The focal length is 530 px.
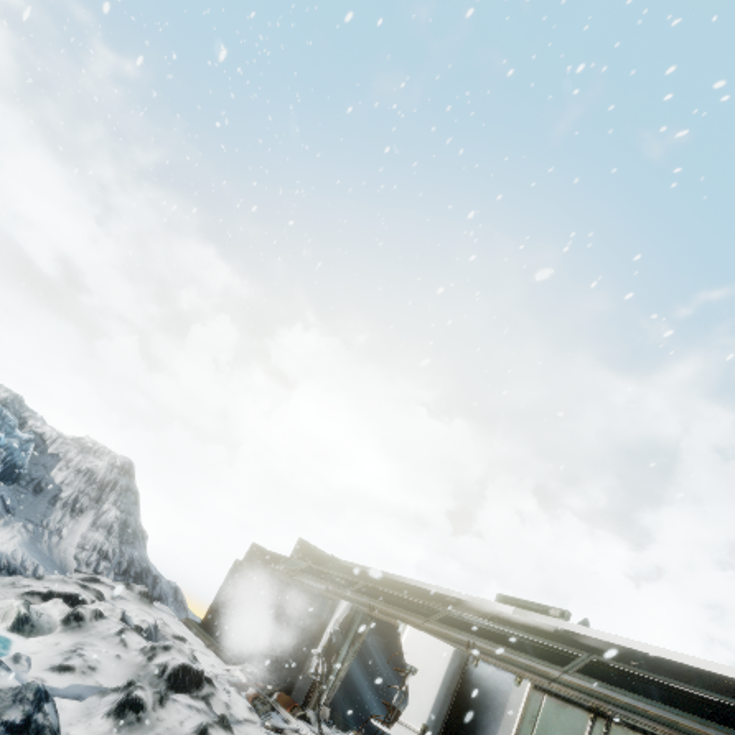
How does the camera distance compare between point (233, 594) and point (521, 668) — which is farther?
point (233, 594)

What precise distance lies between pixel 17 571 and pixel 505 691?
47.3ft

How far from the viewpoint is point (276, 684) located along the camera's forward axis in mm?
12268

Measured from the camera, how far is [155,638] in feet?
41.7

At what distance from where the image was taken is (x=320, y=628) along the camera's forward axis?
13462 mm

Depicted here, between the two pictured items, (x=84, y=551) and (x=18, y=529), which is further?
(x=84, y=551)

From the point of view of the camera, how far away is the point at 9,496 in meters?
18.1

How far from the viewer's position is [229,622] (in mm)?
16968

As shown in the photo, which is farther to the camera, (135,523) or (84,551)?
(135,523)

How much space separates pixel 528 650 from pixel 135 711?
11.0 metres

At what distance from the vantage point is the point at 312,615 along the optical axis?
13736 mm

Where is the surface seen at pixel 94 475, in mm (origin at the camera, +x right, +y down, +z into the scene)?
(-11848, 4857, 21576)

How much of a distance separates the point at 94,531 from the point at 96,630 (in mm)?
9704

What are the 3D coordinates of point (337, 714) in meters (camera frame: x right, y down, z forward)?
(-1.10, 12.32, 17.06)

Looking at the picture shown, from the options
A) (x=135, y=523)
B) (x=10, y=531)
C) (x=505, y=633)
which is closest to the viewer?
(x=505, y=633)

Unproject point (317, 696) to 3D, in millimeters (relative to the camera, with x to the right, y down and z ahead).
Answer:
(-1231, 8000, 11698)

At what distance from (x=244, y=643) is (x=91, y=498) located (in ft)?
32.7

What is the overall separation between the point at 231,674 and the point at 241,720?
3.17m

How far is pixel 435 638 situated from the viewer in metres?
9.69

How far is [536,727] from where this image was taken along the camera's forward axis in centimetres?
767

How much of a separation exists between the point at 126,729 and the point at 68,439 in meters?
19.5

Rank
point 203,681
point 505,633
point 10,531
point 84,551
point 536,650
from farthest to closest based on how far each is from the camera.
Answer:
1. point 84,551
2. point 10,531
3. point 536,650
4. point 505,633
5. point 203,681

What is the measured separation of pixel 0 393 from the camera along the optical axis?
23.3 m
